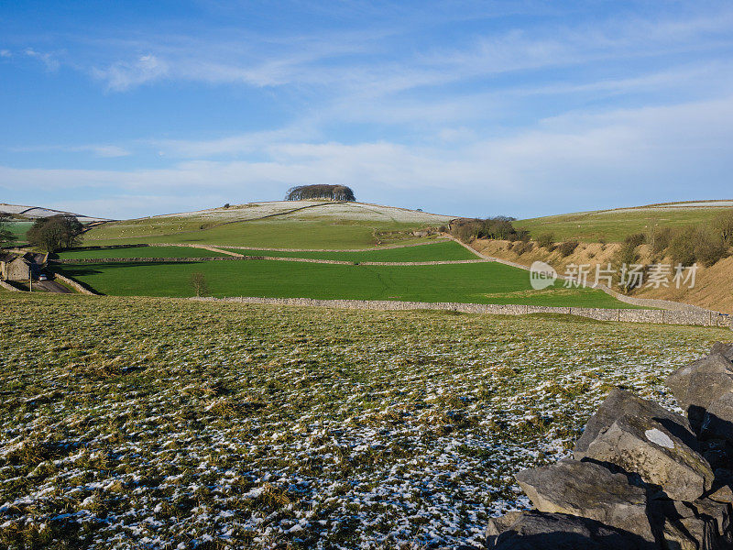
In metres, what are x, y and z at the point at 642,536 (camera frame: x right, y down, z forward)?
(4.06, 3.85, 6.34)

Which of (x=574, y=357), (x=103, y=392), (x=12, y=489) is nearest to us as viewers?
(x=12, y=489)

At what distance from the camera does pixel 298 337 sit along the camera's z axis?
2584cm

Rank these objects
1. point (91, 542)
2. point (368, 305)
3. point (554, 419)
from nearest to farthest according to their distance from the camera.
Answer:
point (91, 542) < point (554, 419) < point (368, 305)

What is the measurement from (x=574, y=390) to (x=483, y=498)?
333 inches

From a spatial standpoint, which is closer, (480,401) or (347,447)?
(347,447)

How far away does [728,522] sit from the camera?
7.18 metres

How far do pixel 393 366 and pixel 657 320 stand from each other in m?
30.6

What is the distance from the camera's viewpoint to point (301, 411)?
1460 cm

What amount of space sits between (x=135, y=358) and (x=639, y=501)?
67.8ft

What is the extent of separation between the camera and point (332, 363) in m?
20.3

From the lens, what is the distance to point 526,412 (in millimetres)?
14352

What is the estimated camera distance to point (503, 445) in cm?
1213

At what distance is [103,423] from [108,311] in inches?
952

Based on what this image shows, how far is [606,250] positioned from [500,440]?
72884mm

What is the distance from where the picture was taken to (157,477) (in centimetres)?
1052

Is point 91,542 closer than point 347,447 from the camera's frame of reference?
Yes

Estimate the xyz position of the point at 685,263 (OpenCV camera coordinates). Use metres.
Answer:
(41.06, -1.47, 55.41)

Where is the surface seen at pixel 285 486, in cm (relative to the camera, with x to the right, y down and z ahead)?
(-188, 490, 1000)

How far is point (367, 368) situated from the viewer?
1959 centimetres

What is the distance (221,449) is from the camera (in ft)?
39.1

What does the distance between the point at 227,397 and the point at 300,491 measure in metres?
6.97

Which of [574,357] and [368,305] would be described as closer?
[574,357]
